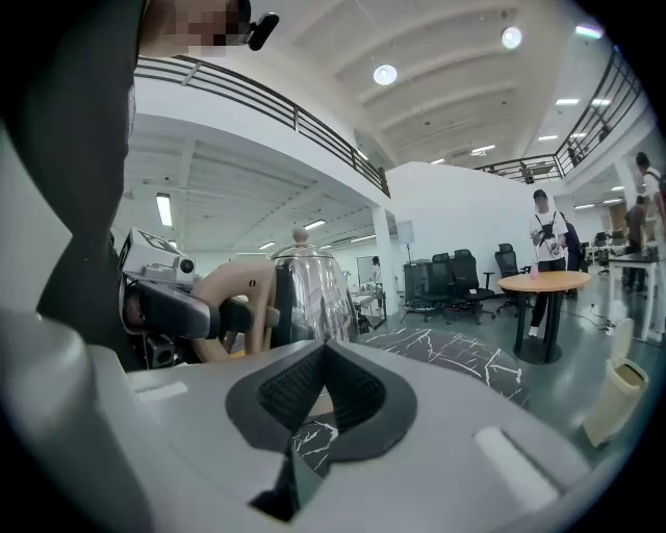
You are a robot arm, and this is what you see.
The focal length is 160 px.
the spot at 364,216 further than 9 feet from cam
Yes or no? Yes
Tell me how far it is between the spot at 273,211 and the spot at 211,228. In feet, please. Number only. 6.2
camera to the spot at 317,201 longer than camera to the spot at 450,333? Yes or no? Yes
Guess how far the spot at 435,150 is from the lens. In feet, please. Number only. 17.7
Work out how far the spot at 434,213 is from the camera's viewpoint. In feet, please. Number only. 10.8
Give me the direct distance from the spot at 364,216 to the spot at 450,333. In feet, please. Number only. 14.1
